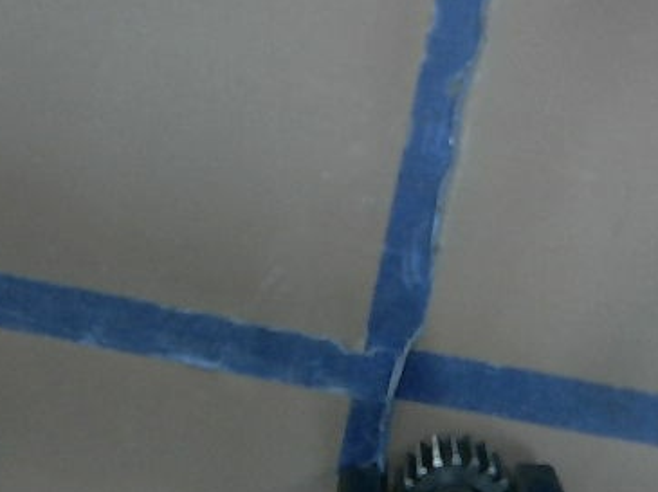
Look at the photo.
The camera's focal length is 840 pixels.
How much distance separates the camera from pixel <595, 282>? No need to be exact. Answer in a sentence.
I'd say 15cm.
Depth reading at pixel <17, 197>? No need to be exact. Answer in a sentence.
I'd estimate 15cm.
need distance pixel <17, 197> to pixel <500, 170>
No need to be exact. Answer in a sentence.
It comes to 8cm.
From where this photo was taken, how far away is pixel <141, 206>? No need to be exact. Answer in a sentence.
It's about 15cm away.
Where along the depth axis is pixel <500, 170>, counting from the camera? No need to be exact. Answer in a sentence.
It's 14cm away.
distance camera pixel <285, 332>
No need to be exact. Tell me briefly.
About 15cm.
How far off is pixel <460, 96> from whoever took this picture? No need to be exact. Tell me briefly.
About 14cm from the camera.
